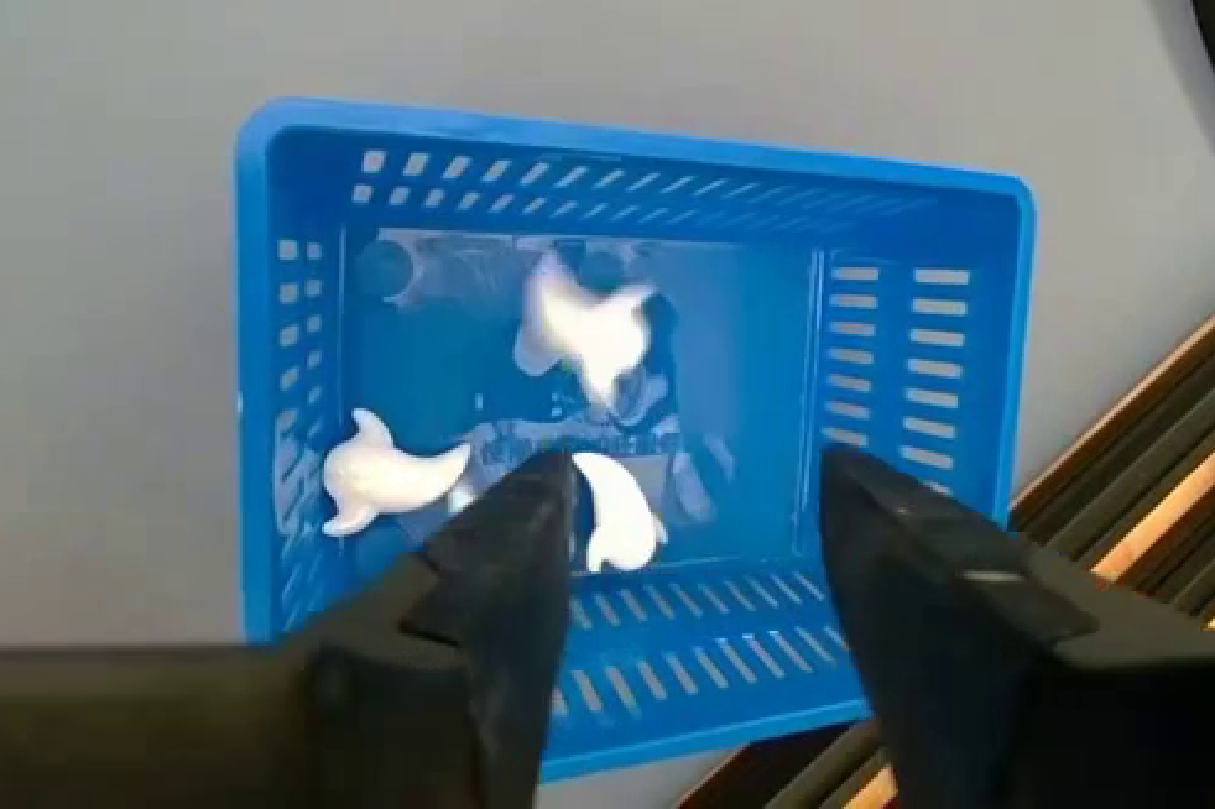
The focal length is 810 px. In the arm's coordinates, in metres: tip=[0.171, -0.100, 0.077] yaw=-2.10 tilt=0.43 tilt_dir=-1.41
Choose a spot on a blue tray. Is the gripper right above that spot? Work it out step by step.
Blue tray: at (916, 312)
Spot straight below the gripper: (536, 404)
Error right in the image ≈ 0.086 m
Error up in the image ≈ 0.023 m
Image right, in the arm's axes = (cos(yaw), sin(yaw)) = (cos(-2.10), sin(-2.10)) = (-0.505, -0.863)
Image up, in the arm's axes = (-sin(yaw), cos(yaw)) = (0.863, -0.505)
Move = error right × image right + error up × image up = 0.086 × (-0.505, -0.863) + 0.023 × (0.863, -0.505) = (-0.024, -0.086) m
Goal = tip + move = (0.171, -0.100) + (-0.024, -0.086) = (0.147, -0.186) m
Distance to move = √((-0.024)² + (-0.086)²) = 0.089 m
Lined up (within 0.02 m)? 0.089 ≥ 0.02, so no
